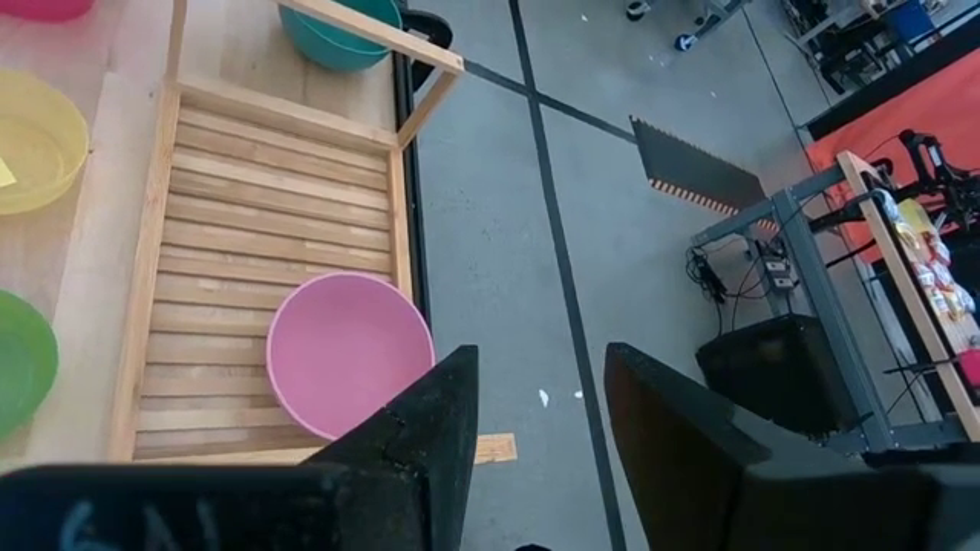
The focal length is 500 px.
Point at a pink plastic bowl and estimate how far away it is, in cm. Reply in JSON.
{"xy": [348, 345], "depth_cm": 48.0}
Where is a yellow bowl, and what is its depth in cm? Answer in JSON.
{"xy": [42, 121], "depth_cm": 40.8}
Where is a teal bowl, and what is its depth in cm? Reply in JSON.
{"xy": [334, 48], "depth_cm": 56.2}
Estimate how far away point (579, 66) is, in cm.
281.3
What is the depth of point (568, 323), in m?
1.951
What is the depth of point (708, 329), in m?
2.499
